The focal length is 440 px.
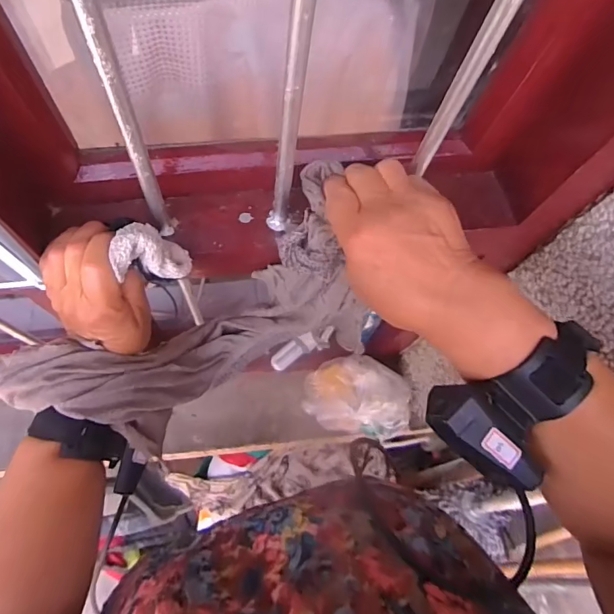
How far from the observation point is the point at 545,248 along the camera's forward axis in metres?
0.431

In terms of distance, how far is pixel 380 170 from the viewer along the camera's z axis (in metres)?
0.314

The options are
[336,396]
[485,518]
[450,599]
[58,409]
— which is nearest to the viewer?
[450,599]

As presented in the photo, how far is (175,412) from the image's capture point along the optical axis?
0.833 m

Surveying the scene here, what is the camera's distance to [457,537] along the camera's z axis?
1.067 ft

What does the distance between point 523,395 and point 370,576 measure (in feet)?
0.448

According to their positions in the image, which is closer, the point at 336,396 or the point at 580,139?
the point at 580,139

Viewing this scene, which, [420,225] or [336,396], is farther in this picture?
[336,396]

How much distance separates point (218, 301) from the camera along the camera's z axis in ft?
2.829

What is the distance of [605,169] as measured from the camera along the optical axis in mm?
351

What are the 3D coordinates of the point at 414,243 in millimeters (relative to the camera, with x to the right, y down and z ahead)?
(67, -43, 288)

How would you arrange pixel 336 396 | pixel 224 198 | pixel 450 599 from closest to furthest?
pixel 450 599 → pixel 224 198 → pixel 336 396

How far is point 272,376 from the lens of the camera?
857mm

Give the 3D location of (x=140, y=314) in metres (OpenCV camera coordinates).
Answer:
(-0.135, 0.005, 0.343)

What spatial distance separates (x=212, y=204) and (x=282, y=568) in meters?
0.267

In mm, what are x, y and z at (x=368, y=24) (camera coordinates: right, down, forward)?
(65, -297, 431)

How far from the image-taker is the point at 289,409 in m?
0.868

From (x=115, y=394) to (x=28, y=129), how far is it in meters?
0.208

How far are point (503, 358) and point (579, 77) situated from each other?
0.617 ft

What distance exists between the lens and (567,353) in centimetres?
29.0

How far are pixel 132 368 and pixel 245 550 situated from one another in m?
0.151

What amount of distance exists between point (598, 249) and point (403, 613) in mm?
295
